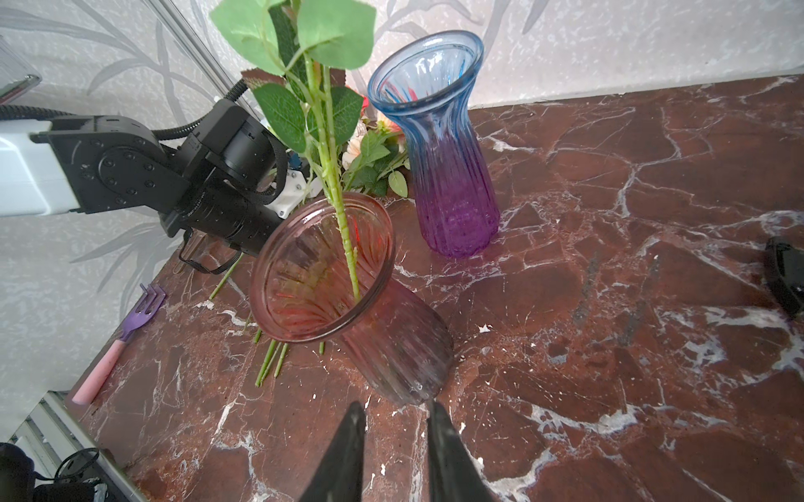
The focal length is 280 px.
Query: What is the depth gap between the gripper fingertips and the blue-and-purple vase @ (x=452, y=187), along the approach direction only? Roughly is fine.
Result: 23 centimetres.
Query: Which way is the blue-and-purple vase @ (x=452, y=187) from the fingertips, left or right, and how far? Roughly is fine.
Result: Right by 7 centimetres.
